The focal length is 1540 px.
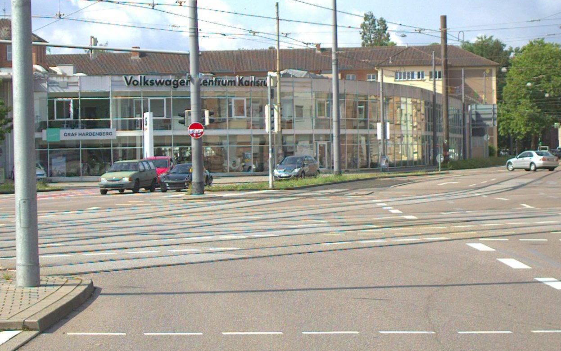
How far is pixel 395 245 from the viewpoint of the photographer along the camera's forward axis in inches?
995

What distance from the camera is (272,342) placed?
13079mm

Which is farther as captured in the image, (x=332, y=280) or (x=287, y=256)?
(x=287, y=256)

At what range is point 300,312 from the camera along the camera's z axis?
15.7 metres

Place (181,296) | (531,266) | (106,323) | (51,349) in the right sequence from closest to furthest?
(51,349), (106,323), (181,296), (531,266)

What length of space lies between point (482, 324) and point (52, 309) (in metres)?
4.11

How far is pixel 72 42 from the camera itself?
195 ft

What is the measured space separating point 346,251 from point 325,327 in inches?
383

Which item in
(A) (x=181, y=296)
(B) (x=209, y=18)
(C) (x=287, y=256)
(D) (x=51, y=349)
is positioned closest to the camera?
(D) (x=51, y=349)

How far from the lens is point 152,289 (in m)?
18.0

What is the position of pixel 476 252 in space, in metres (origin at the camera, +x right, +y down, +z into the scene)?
(3.02, 1.18, 23.98)

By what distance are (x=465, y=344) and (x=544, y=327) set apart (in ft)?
5.67

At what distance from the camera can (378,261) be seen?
22.4m

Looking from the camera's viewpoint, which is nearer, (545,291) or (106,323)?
(106,323)

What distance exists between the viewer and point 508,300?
677 inches

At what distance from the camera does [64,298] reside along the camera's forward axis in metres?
15.5

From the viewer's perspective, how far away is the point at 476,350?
12770mm

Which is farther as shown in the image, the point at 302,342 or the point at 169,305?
the point at 169,305

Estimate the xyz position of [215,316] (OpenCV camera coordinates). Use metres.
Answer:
(-0.65, 1.39, 15.37)

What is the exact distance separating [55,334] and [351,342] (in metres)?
2.59

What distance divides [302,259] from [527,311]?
23.2 ft

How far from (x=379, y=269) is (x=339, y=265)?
84 cm

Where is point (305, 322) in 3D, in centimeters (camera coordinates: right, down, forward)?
(24, 140, 1486)
